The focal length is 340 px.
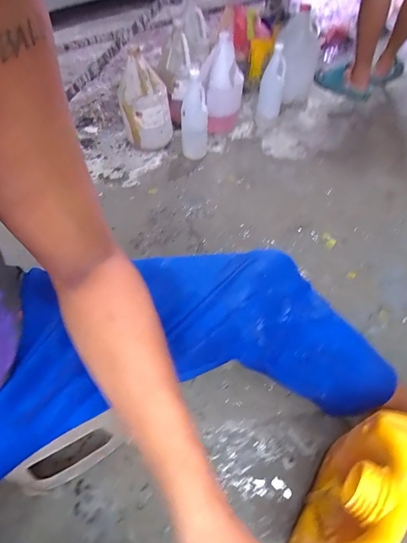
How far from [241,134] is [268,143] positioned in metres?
0.11

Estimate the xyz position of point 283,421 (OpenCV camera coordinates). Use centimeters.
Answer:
(15.3, 28.6, 64.5)

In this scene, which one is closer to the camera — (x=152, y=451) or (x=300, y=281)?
(x=152, y=451)

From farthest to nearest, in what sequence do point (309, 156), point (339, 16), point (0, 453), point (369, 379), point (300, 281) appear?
point (339, 16) > point (309, 156) > point (369, 379) > point (300, 281) > point (0, 453)

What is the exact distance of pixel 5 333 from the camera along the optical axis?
361 mm

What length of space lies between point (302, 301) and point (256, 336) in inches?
3.29

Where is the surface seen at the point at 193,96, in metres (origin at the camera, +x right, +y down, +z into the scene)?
(-0.029, -0.529, 1.022)

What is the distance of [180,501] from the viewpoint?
0.794 ft

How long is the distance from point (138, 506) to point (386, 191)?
1.04 metres

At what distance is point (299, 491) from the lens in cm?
56.5

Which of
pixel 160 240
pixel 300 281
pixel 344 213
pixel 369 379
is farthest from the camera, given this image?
pixel 344 213

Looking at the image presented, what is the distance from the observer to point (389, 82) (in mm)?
1598

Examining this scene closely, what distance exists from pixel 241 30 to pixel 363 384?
5.735 ft

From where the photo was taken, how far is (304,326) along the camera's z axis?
1.562ft

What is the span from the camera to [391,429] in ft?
1.35

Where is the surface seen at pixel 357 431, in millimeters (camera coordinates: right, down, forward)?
(218, 226, 478)

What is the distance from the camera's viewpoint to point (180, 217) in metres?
0.98

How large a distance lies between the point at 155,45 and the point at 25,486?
187.2 cm

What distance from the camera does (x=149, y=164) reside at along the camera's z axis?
44.30 inches

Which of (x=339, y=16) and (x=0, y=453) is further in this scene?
(x=339, y=16)

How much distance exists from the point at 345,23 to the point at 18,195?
2.26m

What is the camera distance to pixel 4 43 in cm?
17.4

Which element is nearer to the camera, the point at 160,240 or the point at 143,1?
the point at 160,240
